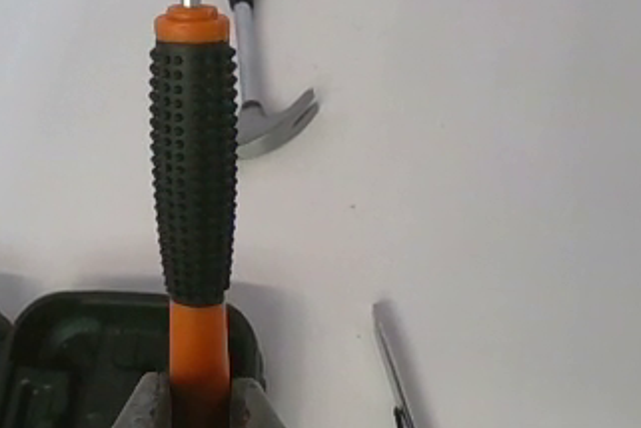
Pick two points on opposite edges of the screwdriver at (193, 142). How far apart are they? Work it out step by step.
True span ≈ 1.2 cm
Edge pixels: (153, 143), (235, 142)
Apparent span = √((235 - 153)² + (143 - 142)²) = 82 px
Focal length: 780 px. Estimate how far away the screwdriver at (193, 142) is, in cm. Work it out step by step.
Distance from the camera = focal length × true span / apparent span = 780 × 1.2 / 82 = 11.4 cm
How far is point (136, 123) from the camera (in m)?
0.481
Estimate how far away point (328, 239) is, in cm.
39.9
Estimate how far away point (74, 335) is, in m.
0.424
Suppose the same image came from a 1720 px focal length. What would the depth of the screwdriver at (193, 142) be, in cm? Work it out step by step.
Distance from the camera = focal length × true span / apparent span = 1720 × 1.2 / 82 = 25.2 cm
